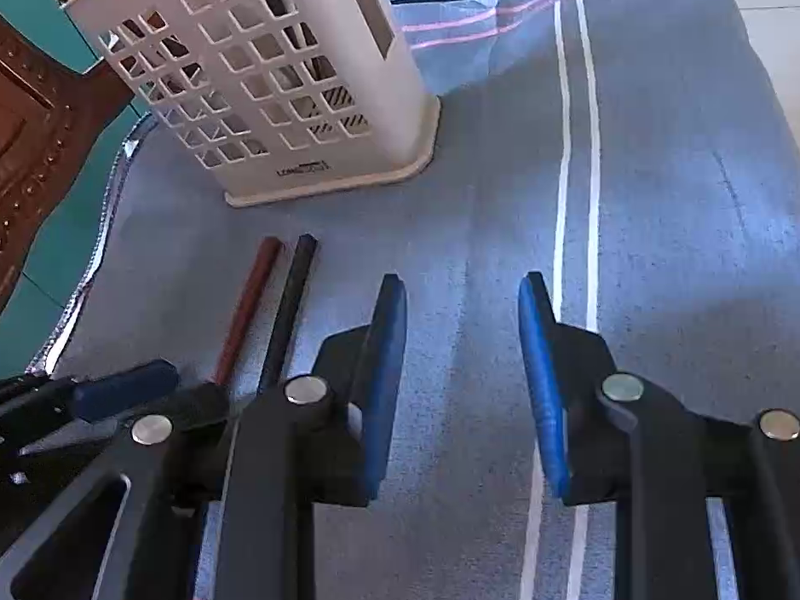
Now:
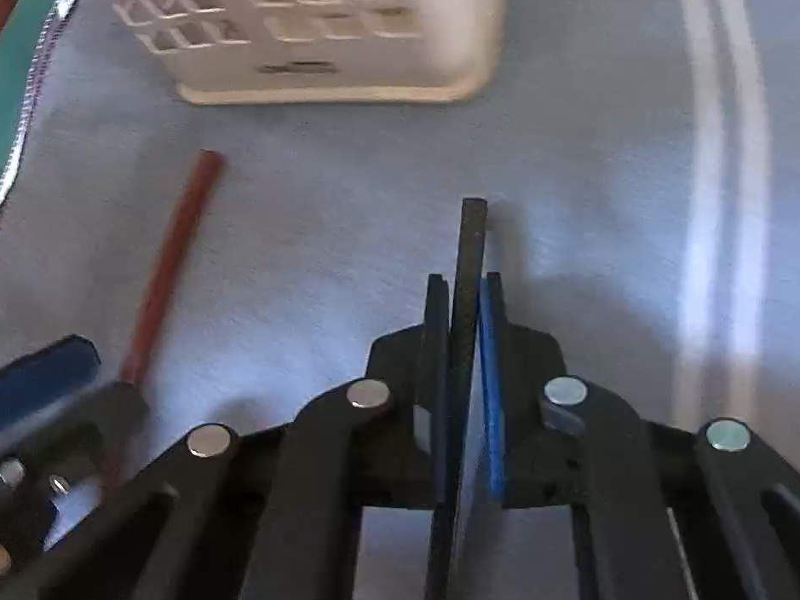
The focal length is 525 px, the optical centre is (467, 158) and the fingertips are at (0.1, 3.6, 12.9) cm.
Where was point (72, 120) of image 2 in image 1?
[143, 223]
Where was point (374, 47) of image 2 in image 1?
[349, 146]
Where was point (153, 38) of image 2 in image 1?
[205, 157]
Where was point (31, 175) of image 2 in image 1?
[112, 261]
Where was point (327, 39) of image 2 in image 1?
[318, 144]
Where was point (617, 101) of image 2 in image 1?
[511, 157]
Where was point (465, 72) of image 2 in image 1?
[412, 158]
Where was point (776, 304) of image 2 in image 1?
[614, 269]
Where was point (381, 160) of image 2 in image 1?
[360, 222]
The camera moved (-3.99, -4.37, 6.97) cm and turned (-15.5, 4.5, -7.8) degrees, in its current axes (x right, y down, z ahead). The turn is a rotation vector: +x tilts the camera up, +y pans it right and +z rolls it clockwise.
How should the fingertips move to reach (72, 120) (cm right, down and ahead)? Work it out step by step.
Same point in image 1: (143, 223)
Lens distortion: too large to triangulate
Depth by eye ≈ 18.6 cm
Right of the camera ≈ -17.8 cm
Down from the camera ≈ -1.7 cm
Offset = (right, down, depth) − fingertips = (-17.8, -1.7, 18.6) − (0.1, 3.6, 12.9) = (-17.9, -5.3, 5.7) cm
If I closed now, would that point be between the fingertips? no
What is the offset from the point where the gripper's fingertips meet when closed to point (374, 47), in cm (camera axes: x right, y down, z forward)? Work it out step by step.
Same point in image 1: (349, 146)
Lens distortion: small
Corrected for the turn = (349, 146) rotated by (15.5, -4.5, 7.8) degrees = (311, -23)
Disparity in y = -23 − 47 = -70 px
Pixels from centre = -23 − 158 = -181 px
Depth = (focal length × move down − pixels from centre × move ahead) / disparity = (525 × (-4.37) − (-181) × 6.97) / (-70) = (-2294.25 − (-1261.57)) / (-70) = -1032.68 / (-70) = 14.8 cm
Right of the camera = (x − centre x) × depth / focal length = (374 − 467) × 14.8 / 525 = -2.6 cm
Down from the camera = (y − centre y) × depth / focal length = (47 − 158) × 14.8 / 525 = -3.1 cm
Offset = (right, down, depth) − fingertips = (-2.6, -3.1, 14.8) − (0.1, 3.6, 12.9) = (-2.7, -6.7, 1.9) cm
If I closed now, would that point be between the fingertips? no
